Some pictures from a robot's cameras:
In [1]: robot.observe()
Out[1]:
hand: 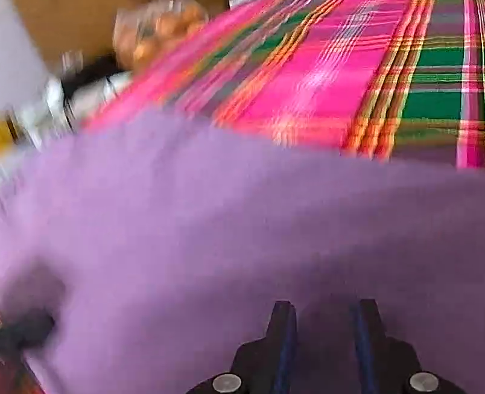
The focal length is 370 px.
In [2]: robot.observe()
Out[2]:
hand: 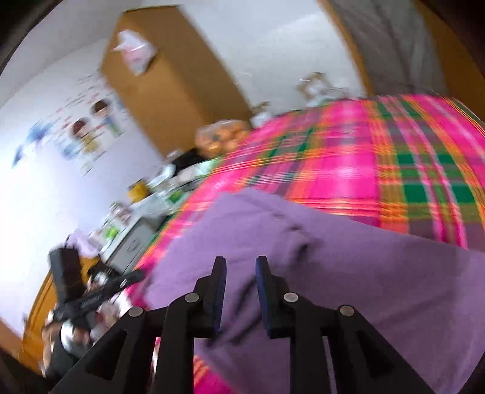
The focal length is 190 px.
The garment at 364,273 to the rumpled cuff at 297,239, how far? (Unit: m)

0.068

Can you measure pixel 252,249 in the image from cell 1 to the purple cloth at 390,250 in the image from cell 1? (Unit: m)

0.069

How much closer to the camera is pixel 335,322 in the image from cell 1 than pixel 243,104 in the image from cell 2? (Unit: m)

1.237

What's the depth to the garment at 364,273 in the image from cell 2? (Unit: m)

0.115

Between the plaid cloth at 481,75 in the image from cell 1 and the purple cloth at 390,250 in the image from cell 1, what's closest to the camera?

purple cloth

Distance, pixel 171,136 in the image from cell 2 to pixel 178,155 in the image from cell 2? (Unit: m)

0.508

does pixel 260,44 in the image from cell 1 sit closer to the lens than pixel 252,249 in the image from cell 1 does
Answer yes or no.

No.

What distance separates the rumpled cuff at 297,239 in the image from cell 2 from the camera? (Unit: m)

0.163

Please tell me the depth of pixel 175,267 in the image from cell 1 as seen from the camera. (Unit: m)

0.201

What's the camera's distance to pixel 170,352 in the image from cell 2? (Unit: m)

0.047

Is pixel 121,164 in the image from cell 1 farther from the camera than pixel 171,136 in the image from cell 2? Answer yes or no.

No.

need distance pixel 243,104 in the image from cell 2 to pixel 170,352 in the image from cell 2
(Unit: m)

1.644

